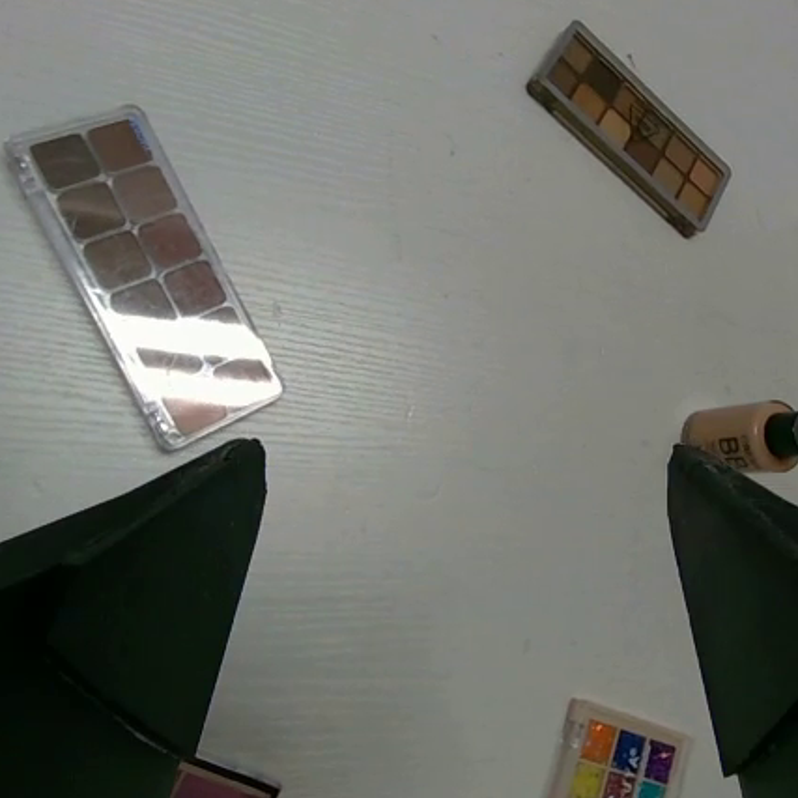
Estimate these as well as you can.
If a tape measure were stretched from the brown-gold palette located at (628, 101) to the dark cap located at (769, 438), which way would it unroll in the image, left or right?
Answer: right
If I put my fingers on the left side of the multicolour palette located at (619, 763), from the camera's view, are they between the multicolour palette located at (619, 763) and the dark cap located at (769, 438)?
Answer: no
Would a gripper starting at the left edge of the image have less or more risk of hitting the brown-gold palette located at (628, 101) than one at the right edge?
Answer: less
